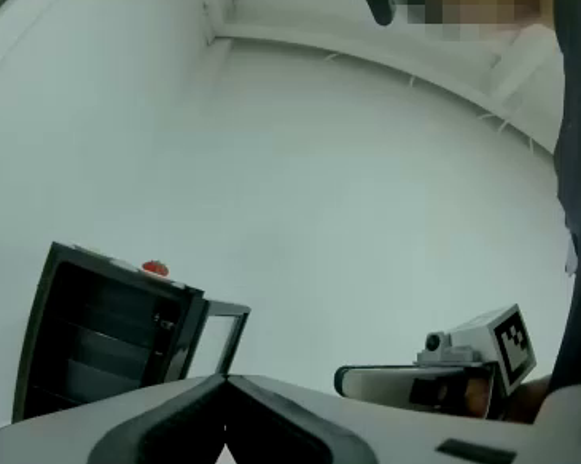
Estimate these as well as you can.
Of the two, the spot at x=417, y=285 and the spot at x=128, y=123, which one is farther back?
spot at x=417, y=285
For this image, is the camera closer to the spot at x=226, y=318 or not, when compared with the spot at x=132, y=274? (yes/no)
No.
the depth at the spot at x=147, y=118 (mm)? Digits only.
1084
Under 700 millimeters from the camera, the spot at x=115, y=207? (yes/no)
No.
Distance between the spot at x=144, y=161 and the spot at x=132, y=274 please
Measure in mm. Digits only.
1007
How far off is the spot at x=144, y=161 from whoever took this picture (mm)? Digits only.
1186
Calculate the distance from the spot at x=147, y=118 to the spot at x=417, y=285. Measure in mm. Digits only.
1685
